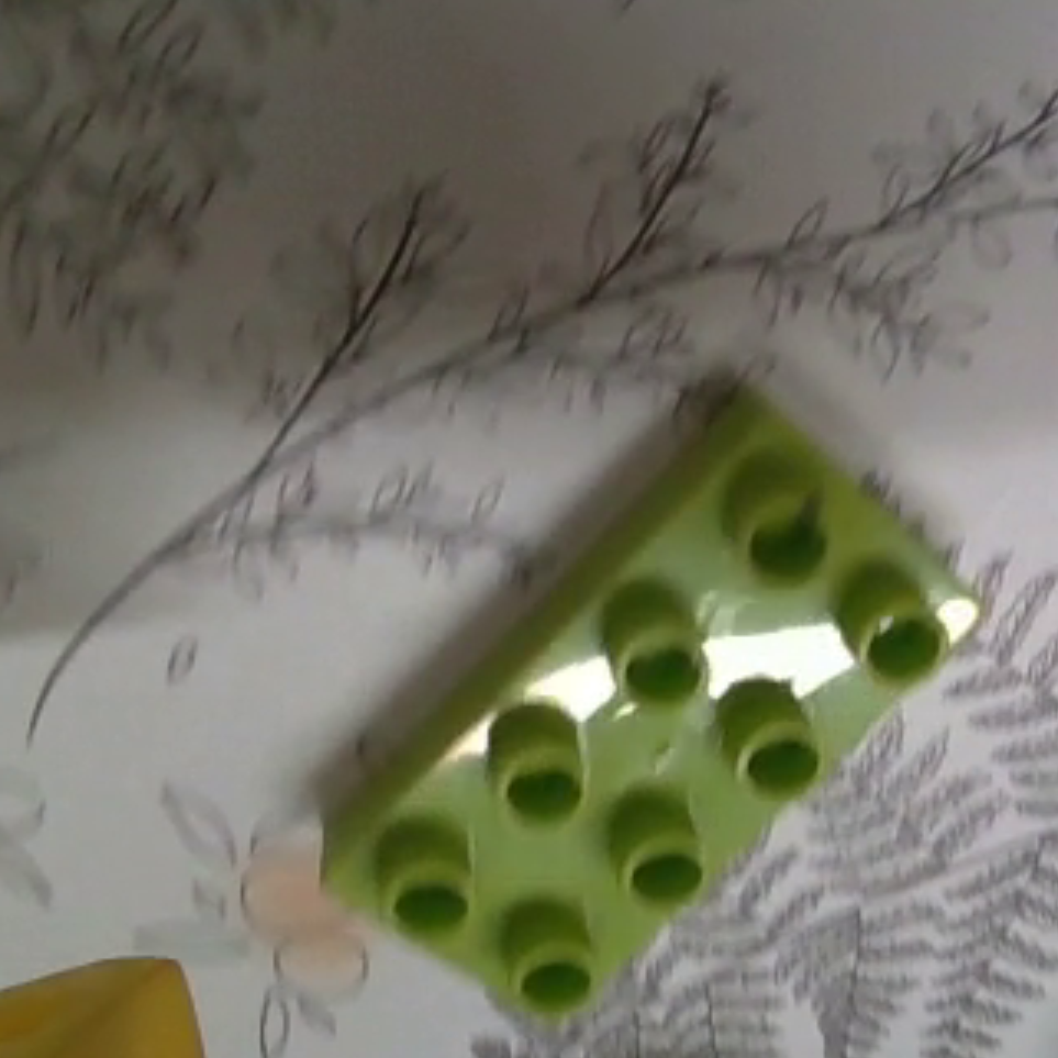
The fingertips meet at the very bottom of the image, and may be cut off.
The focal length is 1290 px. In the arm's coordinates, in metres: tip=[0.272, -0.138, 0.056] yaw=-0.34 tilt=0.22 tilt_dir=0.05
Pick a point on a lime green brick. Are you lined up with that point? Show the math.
Lime green brick: at (726, 644)
Spot straight below the gripper: (619, 775)
Error right in the picture ~ 0.011 m
Error up in the picture ~ 0.012 m
Picture right, in the arm's axes = (cos(yaw), sin(yaw)) = (cos(-0.34), sin(-0.34)) = (0.943, -0.333)
Picture up, in the arm's axes = (-sin(yaw), cos(yaw)) = (0.333, 0.943)
Move = error right * picture right + error up * picture up = 0.011 * (0.943, -0.333) + 0.012 * (0.333, 0.943) = (0.014, 0.008) m
New position = tip + move = (0.272, -0.138) + (0.014, 0.008) = (0.286, -0.130) m
Distance to move = sqrt(0.014**2 + 0.008**2) = 0.016 m
Lined up (within 0.02 m)? 0.016 < 0.02, so yes
